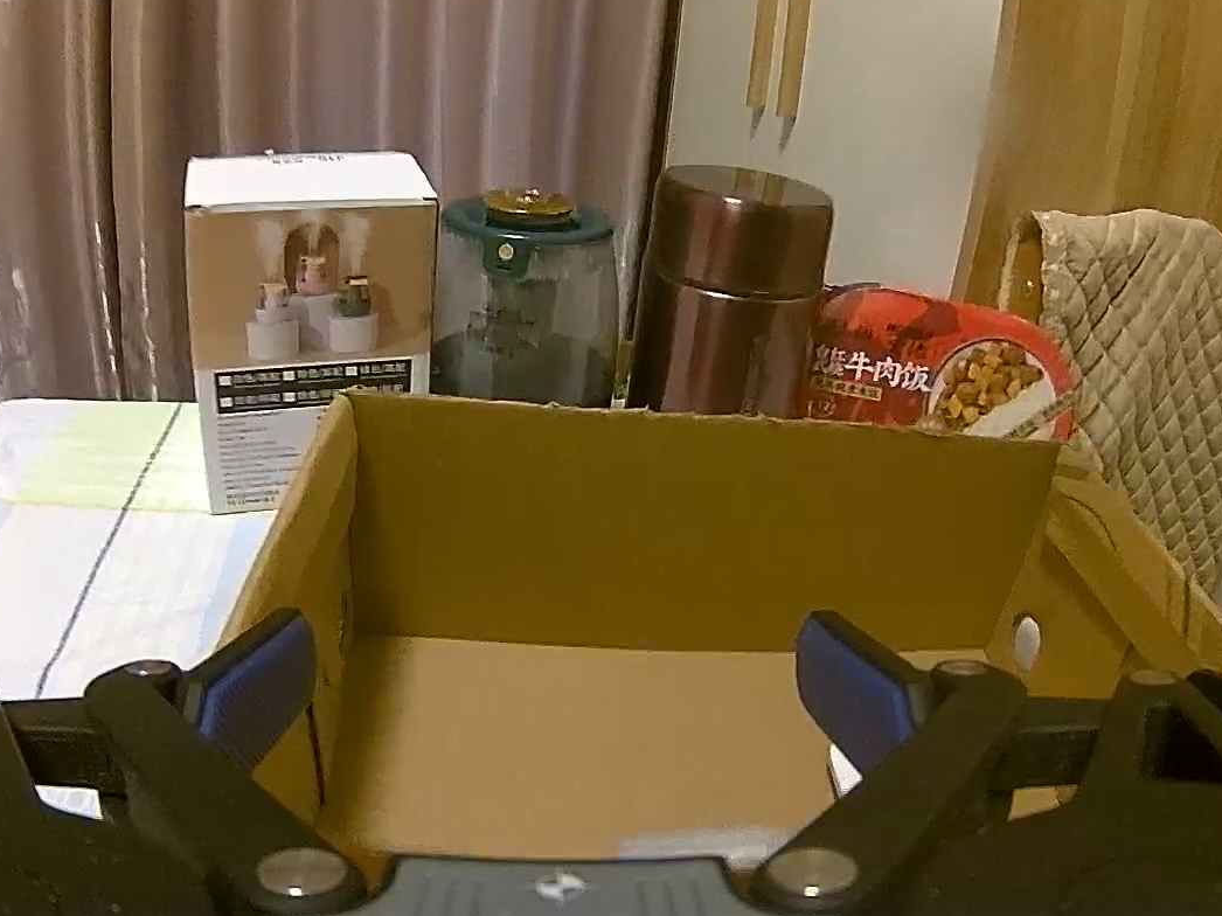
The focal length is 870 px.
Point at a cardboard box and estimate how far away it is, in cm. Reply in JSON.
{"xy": [305, 250], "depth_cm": 42.4}
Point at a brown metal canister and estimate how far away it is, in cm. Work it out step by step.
Pixel: (728, 309)
Opposite edges: (642, 280), (819, 305)
Size in the image = sqrt((819 - 642)**2 + (305 - 280)**2) = 179 px
Physical size ~ 10.8 cm
Distance from the camera = focal length * physical size / size in the image = 870 * 10.8 / 179 = 52.5 cm
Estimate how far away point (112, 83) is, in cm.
111.7
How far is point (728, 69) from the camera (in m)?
1.081
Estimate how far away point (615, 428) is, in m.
0.354
